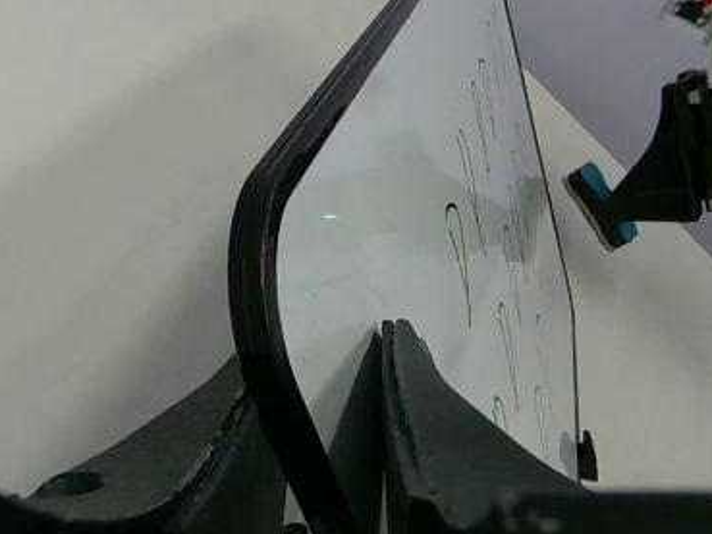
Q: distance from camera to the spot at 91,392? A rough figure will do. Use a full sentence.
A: The spot at 91,392 has a depth from the camera of 12 in.
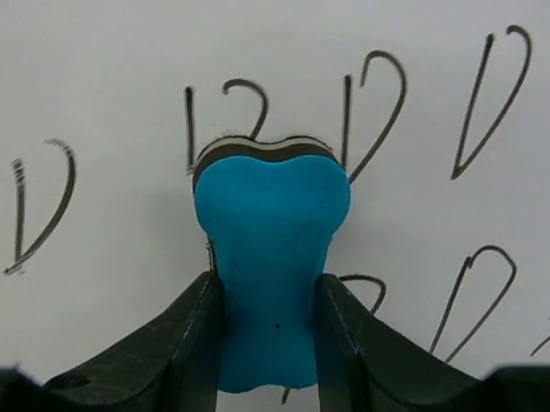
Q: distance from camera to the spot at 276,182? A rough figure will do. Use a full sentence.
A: The spot at 276,182 has a depth from the camera of 5 in.
